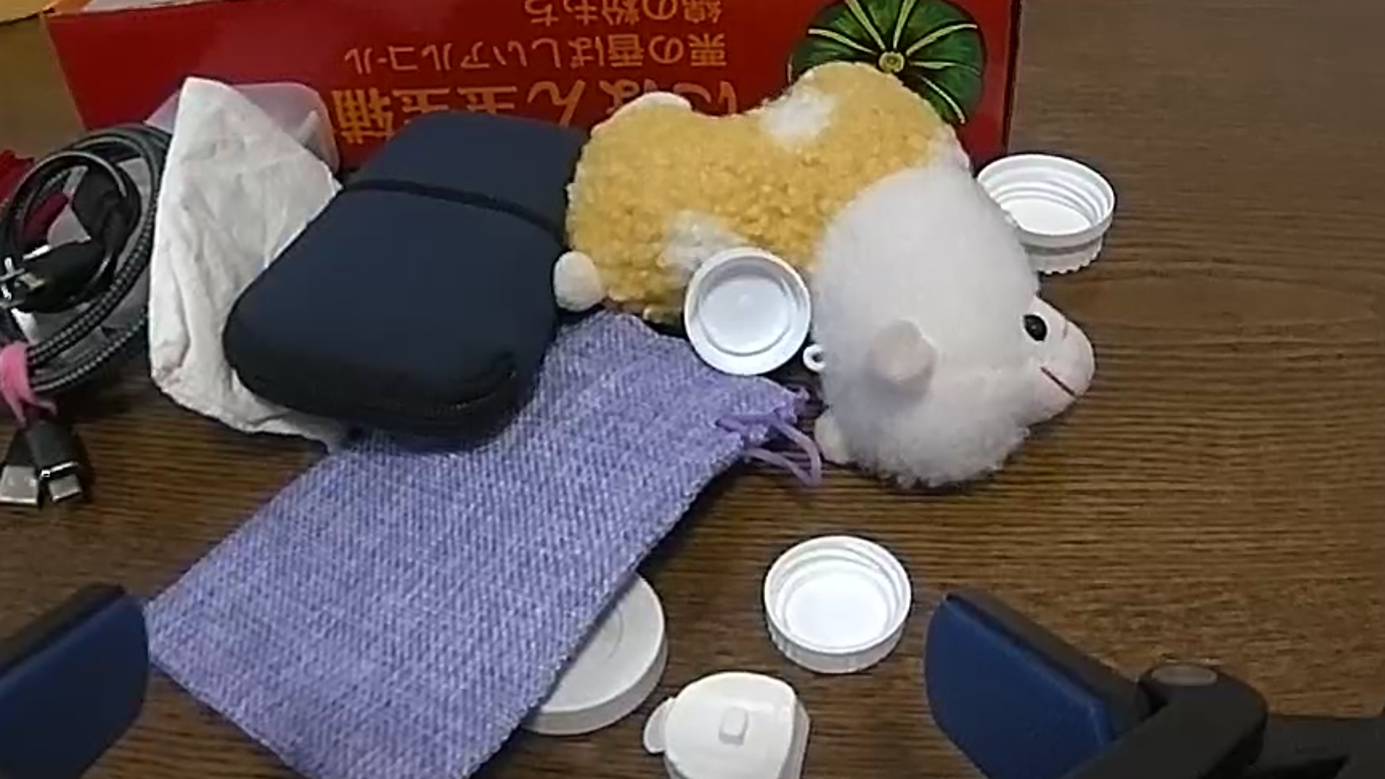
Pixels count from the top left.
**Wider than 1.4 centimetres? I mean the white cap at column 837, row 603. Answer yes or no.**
yes

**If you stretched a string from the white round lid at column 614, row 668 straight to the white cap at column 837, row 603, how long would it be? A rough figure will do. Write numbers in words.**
five centimetres

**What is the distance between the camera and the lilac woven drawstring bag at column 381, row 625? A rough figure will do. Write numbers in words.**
twenty-four centimetres

